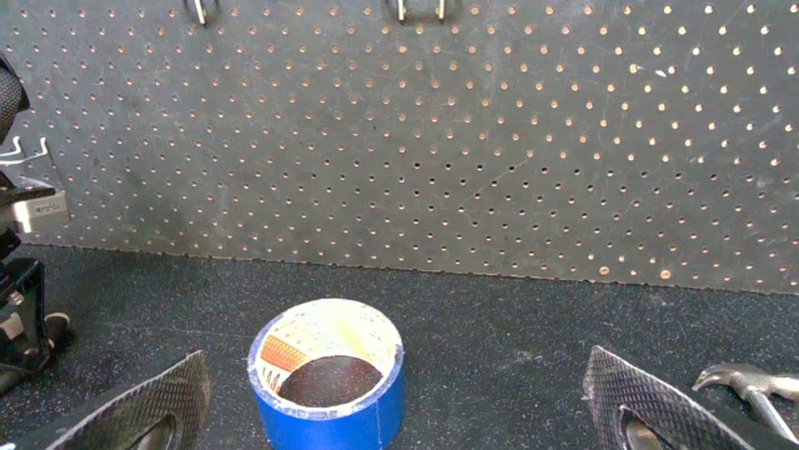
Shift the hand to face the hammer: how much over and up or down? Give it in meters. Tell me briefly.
It needs 0.223 metres right and 0.134 metres down.
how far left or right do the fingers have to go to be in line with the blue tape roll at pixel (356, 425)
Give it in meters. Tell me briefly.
Best guess: 0.023 metres left.
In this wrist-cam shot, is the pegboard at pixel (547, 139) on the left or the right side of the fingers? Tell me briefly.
The answer is right.
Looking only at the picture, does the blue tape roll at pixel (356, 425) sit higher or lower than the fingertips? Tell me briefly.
The blue tape roll at pixel (356, 425) is lower in the picture.
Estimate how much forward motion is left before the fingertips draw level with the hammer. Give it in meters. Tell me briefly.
That'd be 0.112 metres.
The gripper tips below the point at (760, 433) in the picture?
No.
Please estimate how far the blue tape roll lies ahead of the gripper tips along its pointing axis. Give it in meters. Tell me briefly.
About 0.067 metres along the axis.
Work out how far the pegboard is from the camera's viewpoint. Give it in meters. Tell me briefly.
It's 0.314 metres away.
